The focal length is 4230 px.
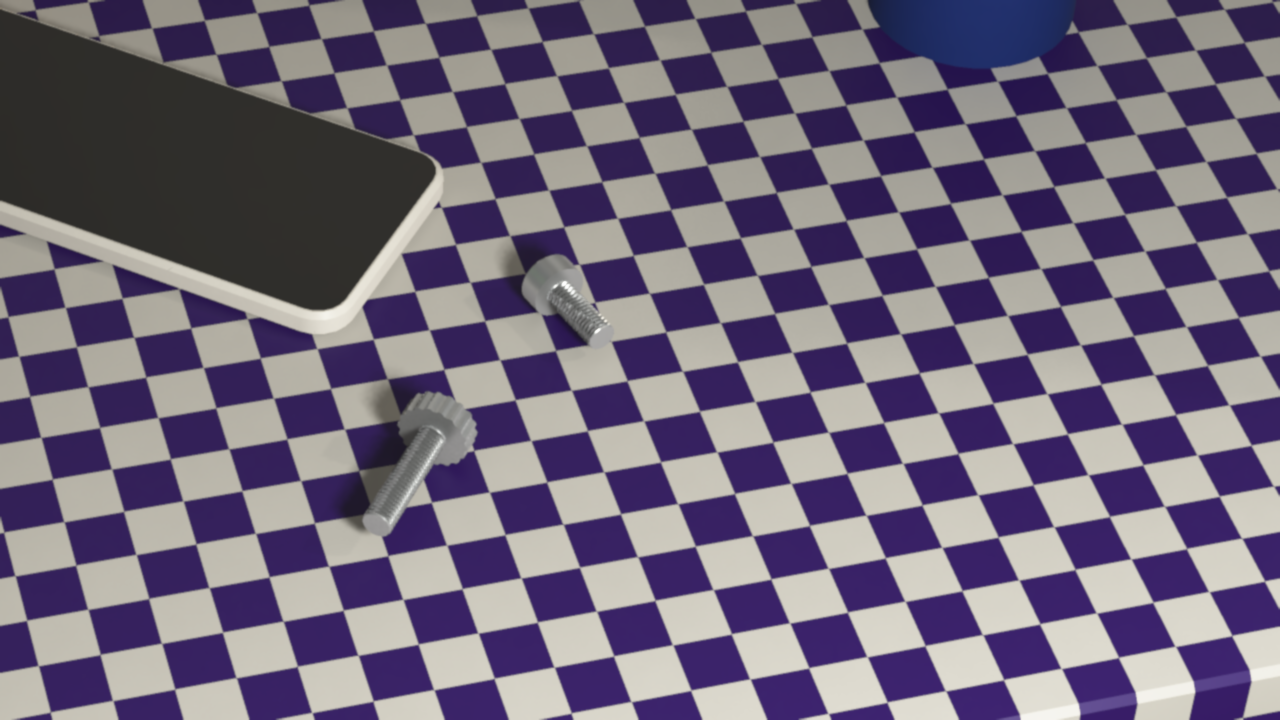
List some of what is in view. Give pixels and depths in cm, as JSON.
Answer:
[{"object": "bolt", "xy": [428, 444], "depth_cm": 106.4}]

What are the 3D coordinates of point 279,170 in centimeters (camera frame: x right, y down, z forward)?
(-9.7, -5.1, 114.0)

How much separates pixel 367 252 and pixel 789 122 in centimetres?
13.3

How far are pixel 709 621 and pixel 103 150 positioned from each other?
225mm

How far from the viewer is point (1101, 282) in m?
1.138

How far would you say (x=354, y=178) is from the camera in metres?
1.140

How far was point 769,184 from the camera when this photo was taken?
3.803ft

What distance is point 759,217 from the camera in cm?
114.9

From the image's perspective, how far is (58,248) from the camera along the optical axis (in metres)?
1.126

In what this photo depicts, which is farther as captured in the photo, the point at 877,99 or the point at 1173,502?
the point at 877,99

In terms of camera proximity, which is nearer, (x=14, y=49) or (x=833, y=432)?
(x=833, y=432)

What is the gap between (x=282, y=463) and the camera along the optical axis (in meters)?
1.074

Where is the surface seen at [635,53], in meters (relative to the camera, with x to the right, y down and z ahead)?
(-0.001, -0.087, 1.195)

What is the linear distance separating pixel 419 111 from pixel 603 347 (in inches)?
4.10

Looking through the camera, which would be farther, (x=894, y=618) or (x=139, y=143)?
(x=139, y=143)

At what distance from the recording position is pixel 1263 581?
106.3cm

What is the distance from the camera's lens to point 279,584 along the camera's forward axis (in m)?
1.044

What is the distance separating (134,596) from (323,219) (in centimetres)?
13.6
